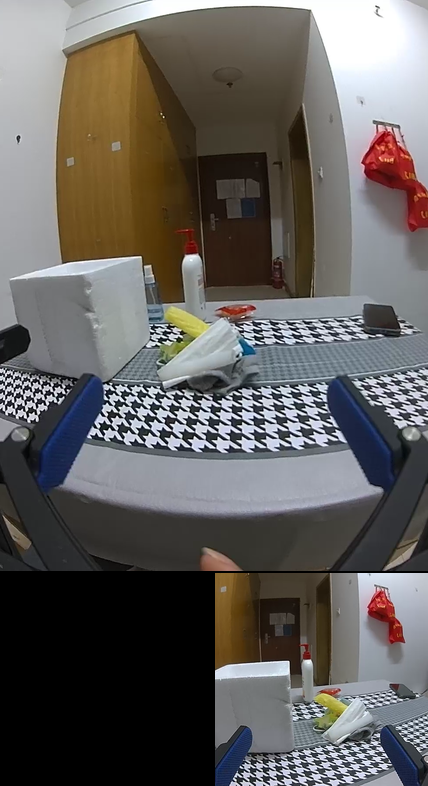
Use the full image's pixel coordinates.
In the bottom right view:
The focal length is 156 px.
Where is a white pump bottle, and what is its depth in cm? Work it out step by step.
Location: (307, 680)
Endpoints: (305, 643), (309, 702)
Size in the image = √((309 − 305)² + (702 − 643)²) = 59 px
Real size ≈ 20.2 cm
Depth = focal length × real size / size in the image = 156 × 20.2 / 59 = 53.4 cm
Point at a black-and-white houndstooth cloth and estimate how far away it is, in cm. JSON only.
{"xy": [304, 768], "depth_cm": 24.9}
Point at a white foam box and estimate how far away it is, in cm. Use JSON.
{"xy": [246, 707], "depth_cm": 24.8}
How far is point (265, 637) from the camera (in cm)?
371.6
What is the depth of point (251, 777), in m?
0.217
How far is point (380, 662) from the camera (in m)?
1.633
